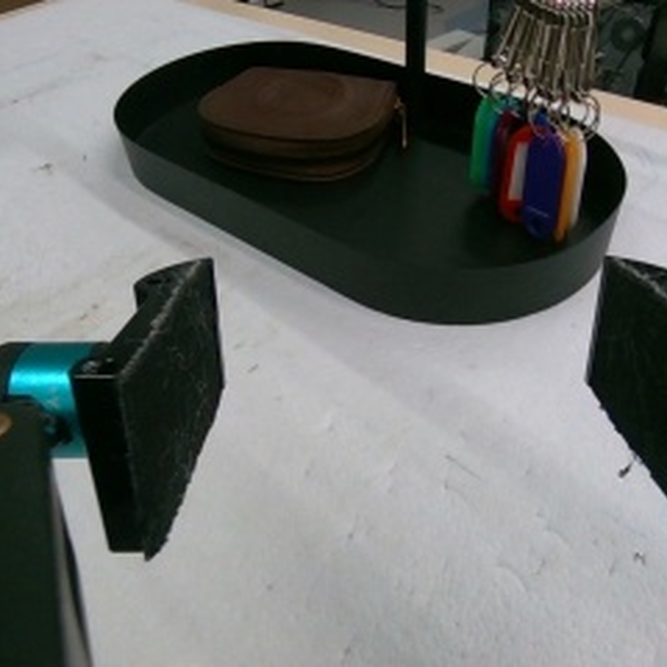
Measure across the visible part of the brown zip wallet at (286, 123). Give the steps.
Real size ≈ 10.2 cm
Edges: (200, 118), (383, 130)
Apparent size = √((383 - 200)² + (130 - 118)²) = 183 px
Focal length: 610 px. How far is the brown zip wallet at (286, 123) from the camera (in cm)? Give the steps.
Distance from the camera = focal length × real size / apparent size = 610 × 10.2 / 183 = 34.0 cm
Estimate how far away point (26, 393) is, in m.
0.084
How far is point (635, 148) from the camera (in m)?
0.342
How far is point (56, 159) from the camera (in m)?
0.368
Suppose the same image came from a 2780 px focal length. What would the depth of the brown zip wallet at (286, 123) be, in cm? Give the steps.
Distance from the camera = focal length × real size / apparent size = 2780 × 10.2 / 183 = 155.0 cm
